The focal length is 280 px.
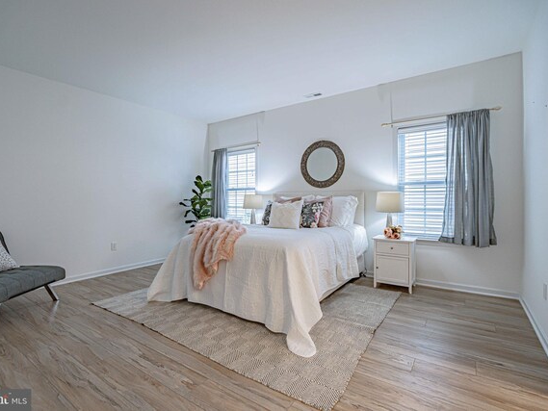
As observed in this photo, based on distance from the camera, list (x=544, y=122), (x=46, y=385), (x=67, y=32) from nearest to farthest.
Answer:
(x=46, y=385)
(x=544, y=122)
(x=67, y=32)

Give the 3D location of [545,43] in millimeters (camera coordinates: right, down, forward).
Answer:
(2142, -1276, 2196)

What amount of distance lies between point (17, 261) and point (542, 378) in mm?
5175

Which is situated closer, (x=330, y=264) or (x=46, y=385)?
(x=46, y=385)

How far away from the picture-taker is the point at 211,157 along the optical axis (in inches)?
233

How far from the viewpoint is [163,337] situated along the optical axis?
2.28 m

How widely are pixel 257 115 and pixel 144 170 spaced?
224cm

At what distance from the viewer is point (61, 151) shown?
150 inches

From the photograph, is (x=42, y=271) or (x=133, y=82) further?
(x=133, y=82)

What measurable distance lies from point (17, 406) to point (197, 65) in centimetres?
335

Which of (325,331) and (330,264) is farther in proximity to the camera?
(330,264)

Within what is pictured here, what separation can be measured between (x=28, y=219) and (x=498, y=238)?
5.69 m

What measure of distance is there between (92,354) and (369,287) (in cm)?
293

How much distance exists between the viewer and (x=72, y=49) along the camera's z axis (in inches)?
115

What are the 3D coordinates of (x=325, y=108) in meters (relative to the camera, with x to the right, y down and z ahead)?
(0.81, -1.54, 4.39)

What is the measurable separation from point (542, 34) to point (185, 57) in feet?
10.8

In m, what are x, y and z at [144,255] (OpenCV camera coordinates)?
(-2.25, 0.87, 4.82)

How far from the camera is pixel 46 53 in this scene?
3006 mm

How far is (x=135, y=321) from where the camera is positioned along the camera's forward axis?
2.55 m

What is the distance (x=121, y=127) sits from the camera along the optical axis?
445 centimetres

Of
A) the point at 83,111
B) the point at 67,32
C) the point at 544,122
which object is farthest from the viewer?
the point at 83,111

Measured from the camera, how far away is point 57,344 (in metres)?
2.15

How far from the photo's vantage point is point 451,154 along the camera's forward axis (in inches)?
131
